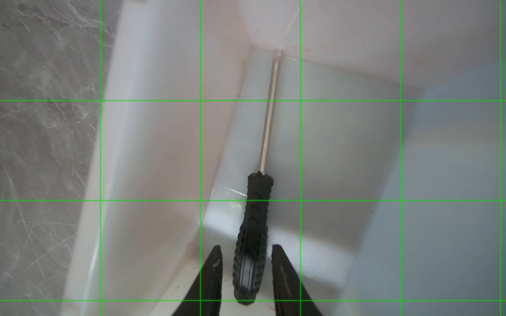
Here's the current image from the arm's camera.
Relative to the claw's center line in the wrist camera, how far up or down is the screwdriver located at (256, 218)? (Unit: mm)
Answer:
The screwdriver located at (256, 218) is 7 millimeters up.
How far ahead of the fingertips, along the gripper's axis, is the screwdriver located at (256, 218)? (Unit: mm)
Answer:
About 17 millimeters, forward only.
